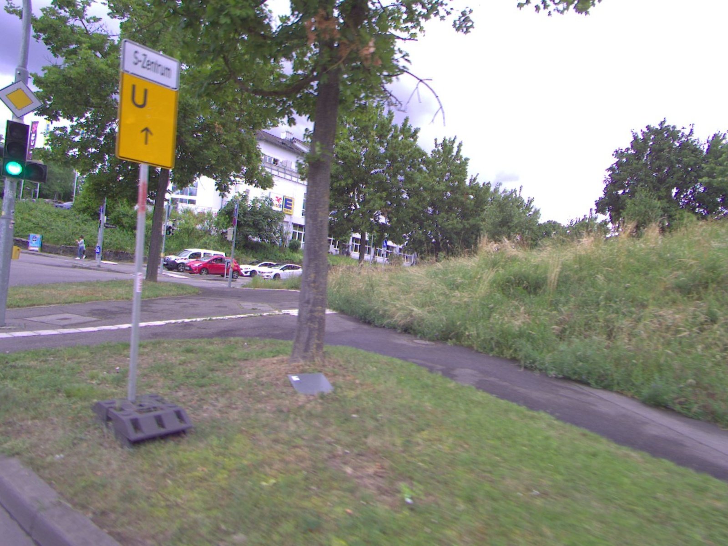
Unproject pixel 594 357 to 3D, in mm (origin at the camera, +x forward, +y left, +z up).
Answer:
(6599, -3496, -1232)

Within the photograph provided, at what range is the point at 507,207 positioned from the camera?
67.8ft

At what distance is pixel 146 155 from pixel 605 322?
8.52 m

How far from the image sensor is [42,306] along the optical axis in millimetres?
9477

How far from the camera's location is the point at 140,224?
38.9 m

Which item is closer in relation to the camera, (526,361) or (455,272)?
(526,361)

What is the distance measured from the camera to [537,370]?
7.39m

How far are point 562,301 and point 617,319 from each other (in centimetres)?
170

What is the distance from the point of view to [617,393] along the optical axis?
20.7 ft

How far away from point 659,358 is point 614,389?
2.82ft

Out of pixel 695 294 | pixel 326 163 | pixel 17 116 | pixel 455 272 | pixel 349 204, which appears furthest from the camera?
pixel 349 204

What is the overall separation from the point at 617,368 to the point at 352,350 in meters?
4.13

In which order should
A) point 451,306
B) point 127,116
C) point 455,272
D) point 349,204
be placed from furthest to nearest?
point 349,204 > point 455,272 > point 451,306 > point 127,116

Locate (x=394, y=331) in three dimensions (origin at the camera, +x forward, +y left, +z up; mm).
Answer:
(10470, -727, -1324)

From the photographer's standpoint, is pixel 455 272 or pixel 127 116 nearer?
pixel 127 116

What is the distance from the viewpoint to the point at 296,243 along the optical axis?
51.1 m

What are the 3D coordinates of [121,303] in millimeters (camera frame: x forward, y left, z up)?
(10787, 5650, -698)

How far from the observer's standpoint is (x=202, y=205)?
169ft

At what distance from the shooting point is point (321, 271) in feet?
18.8

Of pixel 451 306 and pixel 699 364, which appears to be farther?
pixel 451 306

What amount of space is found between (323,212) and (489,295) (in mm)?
6949

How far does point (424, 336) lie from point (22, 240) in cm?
3438

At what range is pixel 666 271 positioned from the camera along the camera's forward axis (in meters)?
9.46
